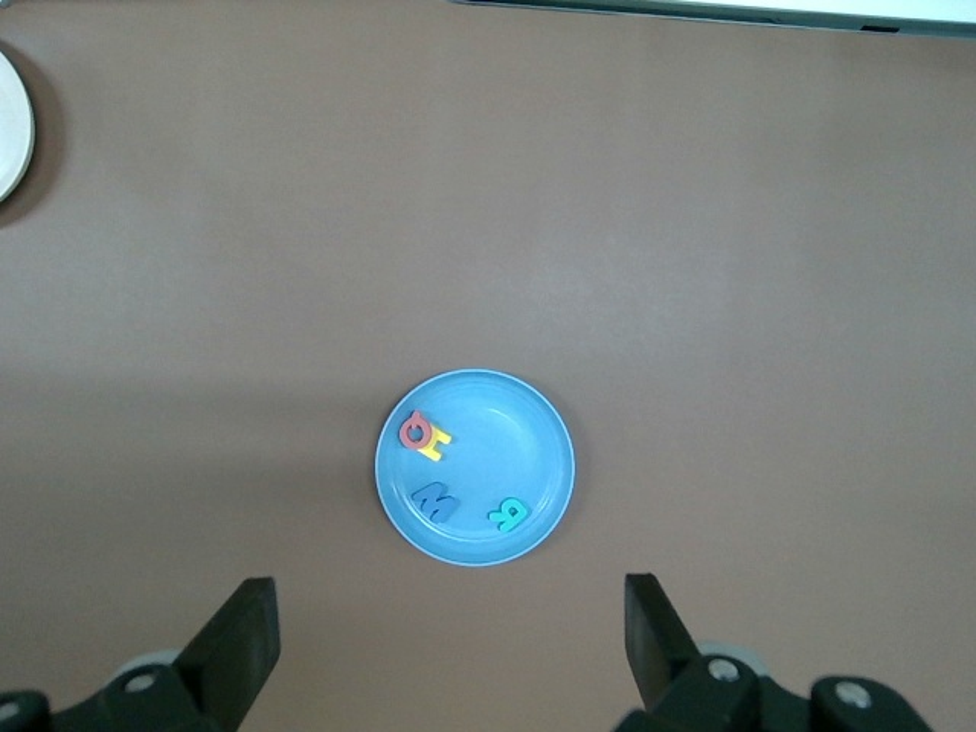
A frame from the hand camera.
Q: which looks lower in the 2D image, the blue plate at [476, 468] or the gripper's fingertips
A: the gripper's fingertips
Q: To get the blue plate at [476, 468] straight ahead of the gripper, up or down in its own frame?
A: down
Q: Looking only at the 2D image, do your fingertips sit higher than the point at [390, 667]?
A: yes
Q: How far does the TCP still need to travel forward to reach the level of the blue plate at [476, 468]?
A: 43.3 cm
